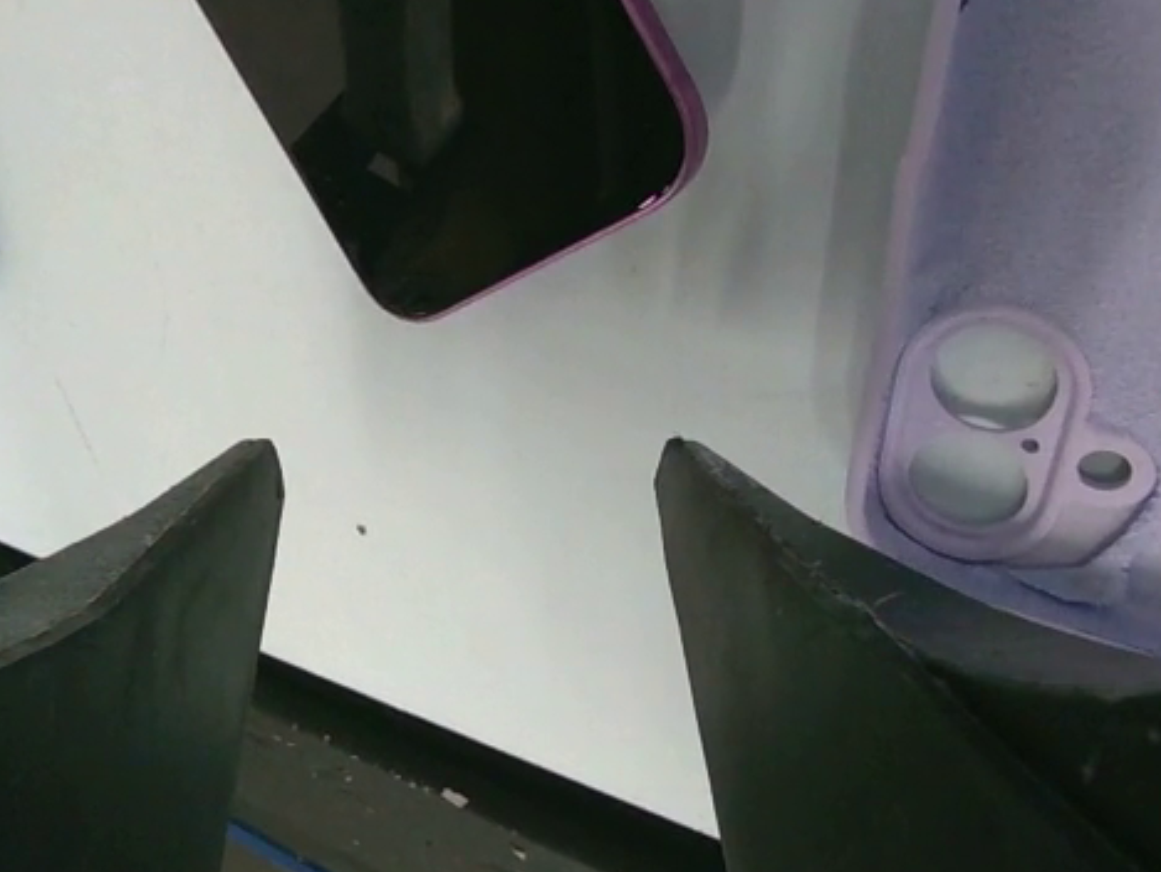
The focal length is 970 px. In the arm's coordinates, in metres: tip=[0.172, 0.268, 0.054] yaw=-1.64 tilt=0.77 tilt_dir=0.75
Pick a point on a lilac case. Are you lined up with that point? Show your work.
Lilac case: at (1110, 125)
Going straight down, the gripper lands at: (590, 383)
Gap right in the image ≈ 0.072 m
Gap up in the image ≈ 0.053 m
Image right, in the arm's axes = (cos(yaw), sin(yaw)) = (cos(-1.64), sin(-1.64)) = (-0.069, -0.998)
Image up, in the arm's axes = (-sin(yaw), cos(yaw)) = (0.998, -0.069)
Move = gap right * image right + gap up * image up = 0.072 * (-0.069, -0.998) + 0.053 * (0.998, -0.069) = (0.048, -0.076) m
New position = tip + move = (0.172, 0.268) + (0.048, -0.076) = (0.220, 0.192) m
Length of the move = sqrt(0.048^2 + (-0.076)^2) = 0.090 m
Lined up (within 0.02 m)? 0.090 >= 0.02, so no
